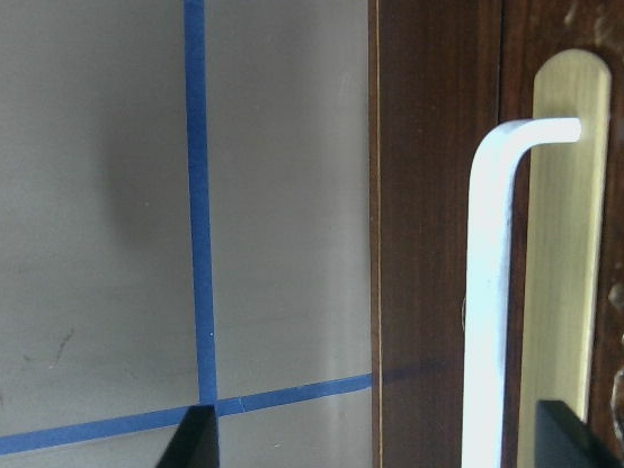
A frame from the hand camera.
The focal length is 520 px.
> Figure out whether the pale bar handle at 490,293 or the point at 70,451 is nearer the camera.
The pale bar handle at 490,293
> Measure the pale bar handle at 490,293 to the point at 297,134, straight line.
165 mm
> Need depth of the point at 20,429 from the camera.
272 mm
